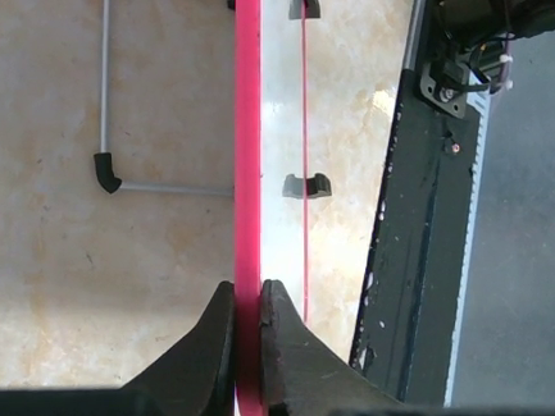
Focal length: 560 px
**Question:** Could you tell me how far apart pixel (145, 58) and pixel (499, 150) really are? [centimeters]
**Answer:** My estimate is 40.9cm.

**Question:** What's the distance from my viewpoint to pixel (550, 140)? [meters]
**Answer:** Somewhere near 0.683m.

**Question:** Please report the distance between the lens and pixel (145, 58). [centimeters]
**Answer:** 37.2cm from the camera.

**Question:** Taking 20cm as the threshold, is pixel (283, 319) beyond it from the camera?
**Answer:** Nope

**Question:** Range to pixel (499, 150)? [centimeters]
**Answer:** Its depth is about 61.2cm.

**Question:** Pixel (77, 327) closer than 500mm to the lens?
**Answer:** Yep

